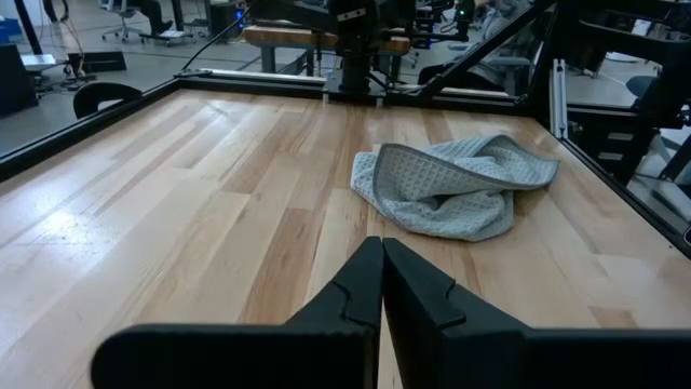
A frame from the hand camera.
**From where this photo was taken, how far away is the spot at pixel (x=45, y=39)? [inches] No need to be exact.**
119

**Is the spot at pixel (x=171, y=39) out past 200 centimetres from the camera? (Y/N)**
Y

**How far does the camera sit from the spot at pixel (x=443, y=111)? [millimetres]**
690

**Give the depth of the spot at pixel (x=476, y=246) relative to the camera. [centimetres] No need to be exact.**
33

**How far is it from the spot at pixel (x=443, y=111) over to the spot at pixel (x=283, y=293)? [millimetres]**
546

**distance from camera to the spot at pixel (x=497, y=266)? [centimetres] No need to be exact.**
30

